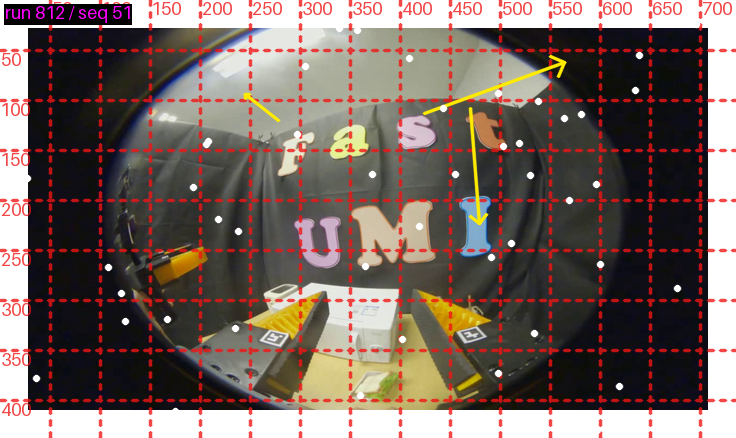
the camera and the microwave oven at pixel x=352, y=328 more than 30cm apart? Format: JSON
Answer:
{"answer": true}
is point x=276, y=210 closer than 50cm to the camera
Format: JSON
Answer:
{"answer": false}
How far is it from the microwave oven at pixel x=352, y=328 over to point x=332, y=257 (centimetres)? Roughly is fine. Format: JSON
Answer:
{"answer_cm": 49}
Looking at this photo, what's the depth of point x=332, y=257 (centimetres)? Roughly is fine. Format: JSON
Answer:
{"answer_cm": 85}
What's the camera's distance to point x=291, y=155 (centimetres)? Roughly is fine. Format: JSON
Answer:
{"answer_cm": 95}
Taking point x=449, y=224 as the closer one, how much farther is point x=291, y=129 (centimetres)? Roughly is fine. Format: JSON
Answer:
{"answer_cm": 27}
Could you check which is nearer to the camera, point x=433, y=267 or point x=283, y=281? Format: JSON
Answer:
{"answer": "point x=433, y=267"}
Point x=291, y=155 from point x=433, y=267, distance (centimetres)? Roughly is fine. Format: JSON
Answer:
{"answer_cm": 111}
